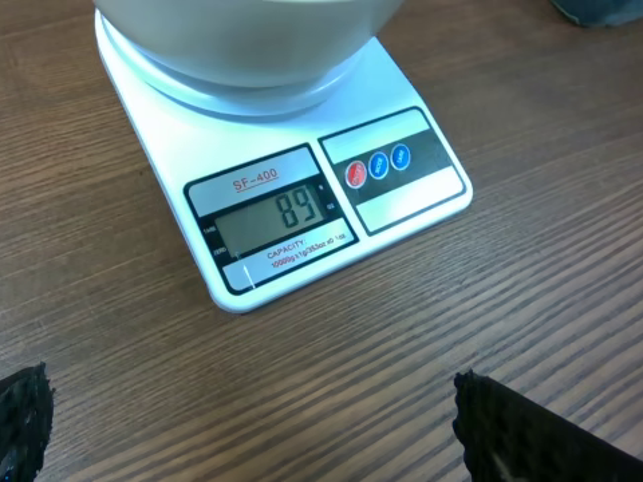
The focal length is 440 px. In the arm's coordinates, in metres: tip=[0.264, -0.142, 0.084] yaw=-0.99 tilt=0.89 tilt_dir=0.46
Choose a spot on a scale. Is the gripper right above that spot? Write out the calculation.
Scale: pixel (308, 169)
Spot straight below the gripper: (226, 415)
Gap right in the image ≈ 0.034 m
Gap up in the image ≈ 0.112 m
Image right, in the arm's axes = (cos(yaw), sin(yaw)) = (cos(-0.99), sin(-0.99)) = (0.549, -0.836)
Image up, in the arm's axes = (-sin(yaw), cos(yaw)) = (0.836, 0.549)
Move = gap right × image right + gap up × image up = 0.034 × (0.549, -0.836) + 0.112 × (0.836, 0.549) = (0.112, 0.033) m
Target = tip + move = (0.264, -0.142) + (0.112, 0.033) = (0.376, -0.109) m
Length of the move = √(0.112² + 0.033²) = 0.117 m
Lined up (within 0.02 m)? 0.117 ≥ 0.02, so no
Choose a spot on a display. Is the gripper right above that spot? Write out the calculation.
Display: pixel (272, 218)
Spot straight below the gripper: (226, 415)
Gap right in the image ≈ 0.016 m
Gap up in the image ≈ 0.085 m
Image right, in the arm's axes = (cos(yaw), sin(yaw)) = (cos(-0.99), sin(-0.99)) = (0.549, -0.836)
Image up, in the arm's axes = (-sin(yaw), cos(yaw)) = (0.836, 0.549)
Move = gap right × image right + gap up × image up = 0.016 × (0.549, -0.836) + 0.085 × (0.836, 0.549) = (0.080, 0.033) m
Target = tip + move = (0.264, -0.142) + (0.080, 0.033) = (0.344, -0.109) m
Length of the move = √(0.080² + 0.033²) = 0.087 m
Lined up (within 0.02 m)? 0.087 ≥ 0.02, so no
